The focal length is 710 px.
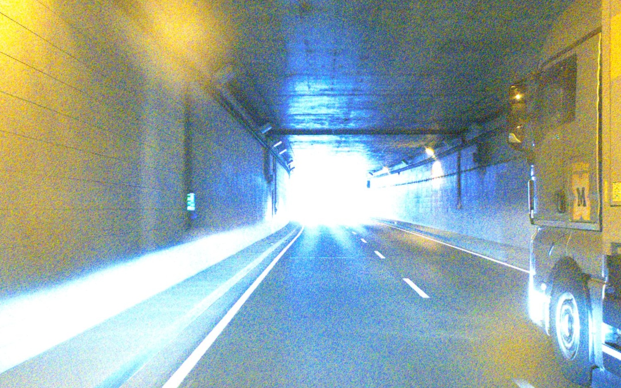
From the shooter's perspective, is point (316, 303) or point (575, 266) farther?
point (316, 303)

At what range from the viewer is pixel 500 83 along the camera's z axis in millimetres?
19333

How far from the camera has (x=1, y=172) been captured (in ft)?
18.8

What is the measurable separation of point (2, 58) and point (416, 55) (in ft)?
36.4

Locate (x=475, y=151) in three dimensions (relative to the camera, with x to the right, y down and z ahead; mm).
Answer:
(6608, -1608, 28232)

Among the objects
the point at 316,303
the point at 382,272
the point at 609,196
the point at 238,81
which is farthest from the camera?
the point at 238,81

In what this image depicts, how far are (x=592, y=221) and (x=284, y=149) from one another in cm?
3411

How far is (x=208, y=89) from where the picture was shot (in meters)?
15.6

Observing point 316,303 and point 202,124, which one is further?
point 202,124

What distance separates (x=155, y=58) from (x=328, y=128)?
19.8m

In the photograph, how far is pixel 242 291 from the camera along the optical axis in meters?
12.9

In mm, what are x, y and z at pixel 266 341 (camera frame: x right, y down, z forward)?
(-505, 1602, 8078)

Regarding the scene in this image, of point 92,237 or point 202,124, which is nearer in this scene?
point 92,237

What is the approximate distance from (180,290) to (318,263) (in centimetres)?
773

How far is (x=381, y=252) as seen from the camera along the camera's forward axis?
23352 millimetres

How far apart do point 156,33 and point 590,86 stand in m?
7.06

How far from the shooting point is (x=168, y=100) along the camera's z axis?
12019 mm

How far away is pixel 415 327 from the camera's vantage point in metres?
9.12

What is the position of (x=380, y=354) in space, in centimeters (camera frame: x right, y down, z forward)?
(73, 160, 743)

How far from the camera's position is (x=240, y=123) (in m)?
21.8

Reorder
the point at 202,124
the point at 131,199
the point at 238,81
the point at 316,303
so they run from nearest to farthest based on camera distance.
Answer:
1. the point at 131,199
2. the point at 316,303
3. the point at 202,124
4. the point at 238,81

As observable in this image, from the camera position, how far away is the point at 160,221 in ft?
37.1

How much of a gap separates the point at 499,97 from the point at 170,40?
13.1 metres
